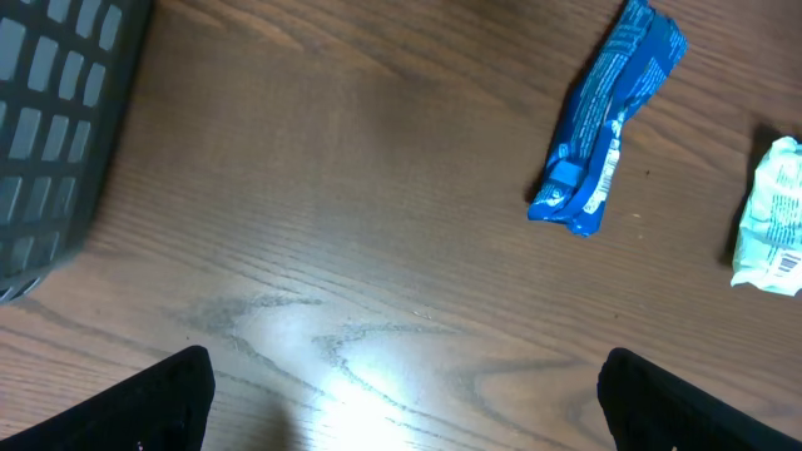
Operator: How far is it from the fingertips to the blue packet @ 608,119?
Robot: 27.5 cm away.
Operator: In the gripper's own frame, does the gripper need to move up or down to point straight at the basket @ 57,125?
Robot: Go up.
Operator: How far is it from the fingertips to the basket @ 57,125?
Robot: 25.0 cm away.
